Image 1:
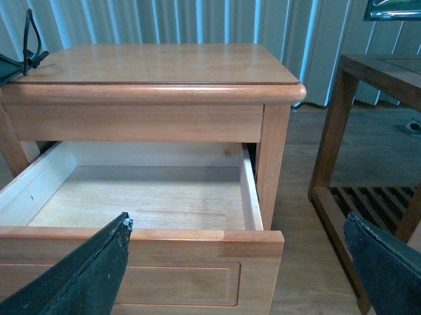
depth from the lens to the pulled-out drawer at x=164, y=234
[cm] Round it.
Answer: 25
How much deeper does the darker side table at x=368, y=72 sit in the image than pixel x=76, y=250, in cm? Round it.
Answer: 48
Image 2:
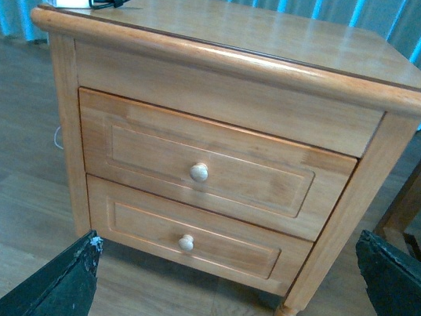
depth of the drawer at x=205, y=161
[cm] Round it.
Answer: 43
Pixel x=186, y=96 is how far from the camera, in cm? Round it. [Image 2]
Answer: 39
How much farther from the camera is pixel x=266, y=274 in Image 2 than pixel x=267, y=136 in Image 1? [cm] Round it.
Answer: 14
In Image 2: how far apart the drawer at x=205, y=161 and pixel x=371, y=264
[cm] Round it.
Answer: 35
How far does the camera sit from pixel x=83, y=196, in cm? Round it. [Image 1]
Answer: 46
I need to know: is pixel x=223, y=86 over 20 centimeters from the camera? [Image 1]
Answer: yes
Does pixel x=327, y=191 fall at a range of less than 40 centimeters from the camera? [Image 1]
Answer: no
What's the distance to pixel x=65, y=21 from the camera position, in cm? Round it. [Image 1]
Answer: 136
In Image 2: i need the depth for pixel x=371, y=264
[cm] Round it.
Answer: 9
